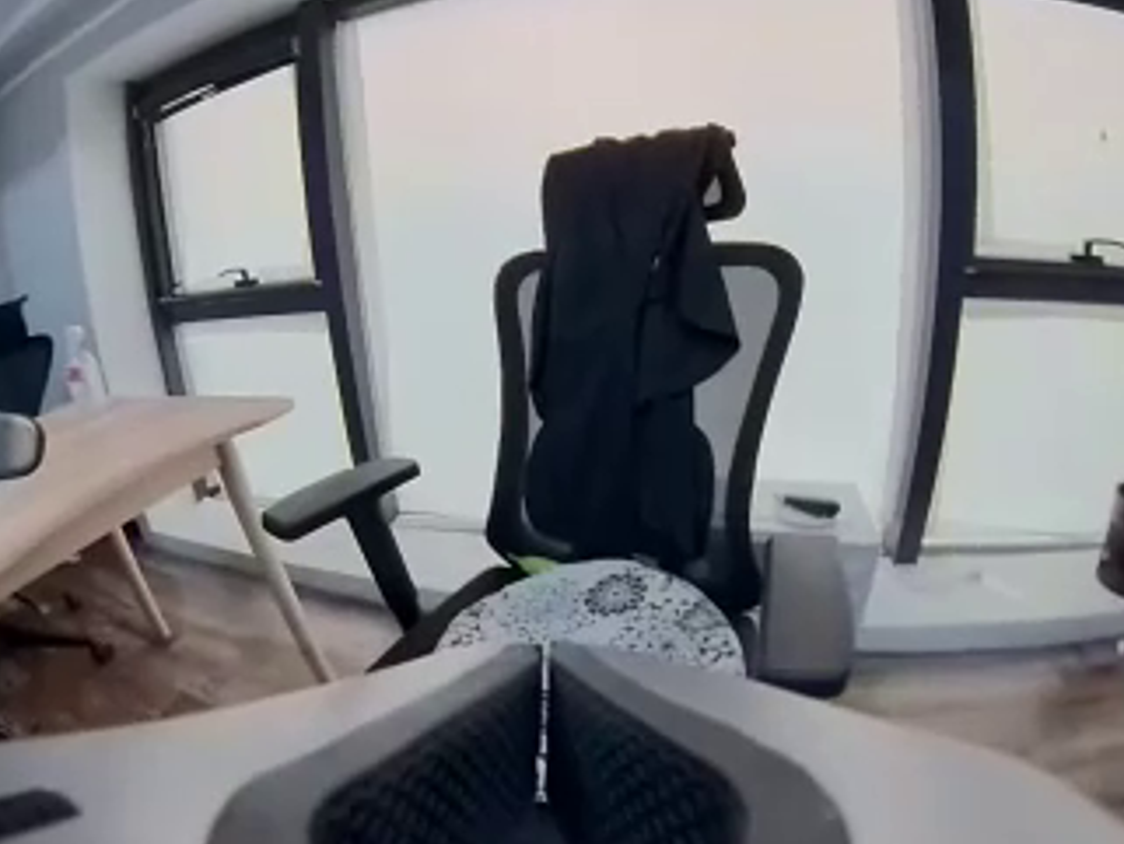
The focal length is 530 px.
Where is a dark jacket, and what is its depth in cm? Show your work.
Location: (628, 313)
Edge pixels: (617, 554), (650, 138)
Apparent span = √((650 − 617)² + (554 − 138)²) = 417 px
Physical span ≈ 70.4 cm
Distance = focal length × physical span ÷ apparent span = 530 × 70.4 ÷ 417 = 89.5 cm
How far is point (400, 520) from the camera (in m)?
1.812
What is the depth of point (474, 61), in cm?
132.3
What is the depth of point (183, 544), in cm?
177.1
